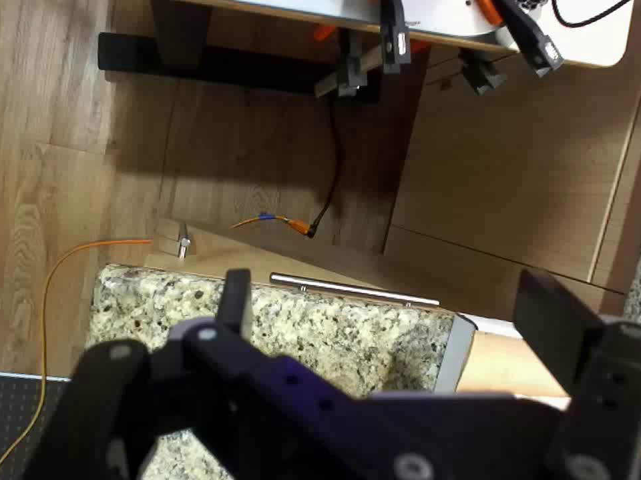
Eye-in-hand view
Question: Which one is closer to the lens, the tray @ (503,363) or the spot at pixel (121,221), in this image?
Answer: The tray @ (503,363) is nearer the lens.

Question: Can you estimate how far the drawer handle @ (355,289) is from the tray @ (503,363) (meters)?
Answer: Just about 0.16 meters.

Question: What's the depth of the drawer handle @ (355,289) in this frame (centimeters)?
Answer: Estimated at 50 centimeters.

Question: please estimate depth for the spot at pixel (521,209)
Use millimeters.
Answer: Roughly 841 millimeters from the viewpoint.

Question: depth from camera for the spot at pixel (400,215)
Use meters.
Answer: The camera is 1.32 meters from the spot at pixel (400,215).

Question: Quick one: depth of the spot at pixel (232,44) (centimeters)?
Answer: Its depth is about 121 centimeters.

